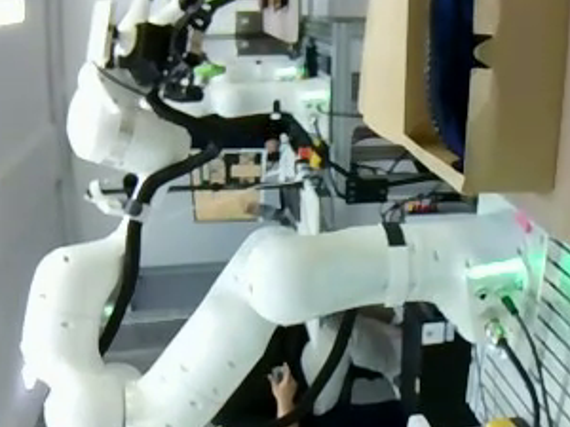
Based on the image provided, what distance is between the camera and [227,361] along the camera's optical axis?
2.899 feet

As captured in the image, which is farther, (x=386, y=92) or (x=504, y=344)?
(x=504, y=344)

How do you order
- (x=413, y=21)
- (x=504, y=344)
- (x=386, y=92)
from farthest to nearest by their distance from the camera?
(x=504, y=344) → (x=386, y=92) → (x=413, y=21)

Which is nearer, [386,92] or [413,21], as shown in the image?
[413,21]

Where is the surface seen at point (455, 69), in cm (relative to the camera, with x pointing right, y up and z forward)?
(14.3, 12.5, 57.3)

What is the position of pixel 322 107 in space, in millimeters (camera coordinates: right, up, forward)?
(119, 359, 2315)

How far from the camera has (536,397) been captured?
86.5 centimetres

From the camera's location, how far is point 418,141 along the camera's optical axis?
71.1 centimetres

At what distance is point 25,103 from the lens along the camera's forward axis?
4.837 meters

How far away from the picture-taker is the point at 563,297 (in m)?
0.809

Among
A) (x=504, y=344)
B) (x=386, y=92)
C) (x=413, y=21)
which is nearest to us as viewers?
(x=413, y=21)

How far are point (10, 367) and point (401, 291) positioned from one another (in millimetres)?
3882

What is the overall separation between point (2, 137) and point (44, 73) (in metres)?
1.204

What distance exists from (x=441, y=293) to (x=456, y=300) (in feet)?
0.083

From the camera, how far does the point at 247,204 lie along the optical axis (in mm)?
3327

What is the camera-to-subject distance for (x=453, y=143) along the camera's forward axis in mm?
596

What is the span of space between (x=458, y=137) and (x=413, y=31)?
6.39 inches

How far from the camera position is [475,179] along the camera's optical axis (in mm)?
549

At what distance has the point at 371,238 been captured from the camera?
0.924 meters

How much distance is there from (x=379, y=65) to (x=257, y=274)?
299 millimetres

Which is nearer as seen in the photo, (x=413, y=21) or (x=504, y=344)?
(x=413, y=21)

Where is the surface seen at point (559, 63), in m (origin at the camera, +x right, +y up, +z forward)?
(0.220, 0.126, 0.526)

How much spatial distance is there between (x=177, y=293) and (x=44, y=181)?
1489 millimetres
